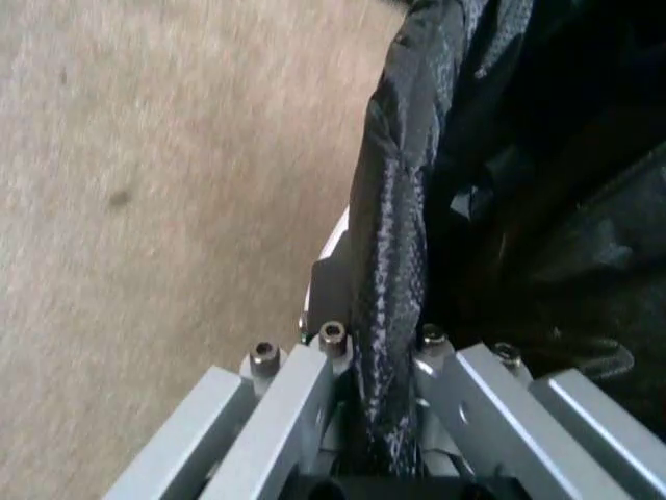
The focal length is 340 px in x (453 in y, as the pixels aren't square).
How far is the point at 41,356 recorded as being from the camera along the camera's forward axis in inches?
11.23

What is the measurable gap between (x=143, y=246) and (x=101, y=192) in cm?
5.3

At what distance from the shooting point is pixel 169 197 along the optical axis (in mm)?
346

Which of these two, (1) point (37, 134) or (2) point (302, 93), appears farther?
(2) point (302, 93)

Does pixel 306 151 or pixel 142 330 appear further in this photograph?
pixel 306 151

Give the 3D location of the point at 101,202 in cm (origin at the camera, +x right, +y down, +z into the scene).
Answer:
(-21.8, -3.7, 32.0)

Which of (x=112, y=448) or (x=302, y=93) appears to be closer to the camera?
(x=112, y=448)

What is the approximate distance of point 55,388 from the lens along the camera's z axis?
28.6cm

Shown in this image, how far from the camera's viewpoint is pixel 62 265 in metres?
0.300

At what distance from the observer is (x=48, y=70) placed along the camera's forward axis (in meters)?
0.317

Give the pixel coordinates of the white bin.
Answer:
(331,243)

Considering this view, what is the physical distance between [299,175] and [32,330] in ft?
0.906

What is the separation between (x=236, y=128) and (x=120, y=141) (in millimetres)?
117

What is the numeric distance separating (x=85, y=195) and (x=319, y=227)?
0.238m

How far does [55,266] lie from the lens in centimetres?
29.8

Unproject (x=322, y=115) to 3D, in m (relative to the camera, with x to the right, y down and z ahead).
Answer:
(-0.011, -0.134, 0.434)

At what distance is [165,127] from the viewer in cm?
35.4

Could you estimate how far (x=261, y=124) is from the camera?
1.309ft
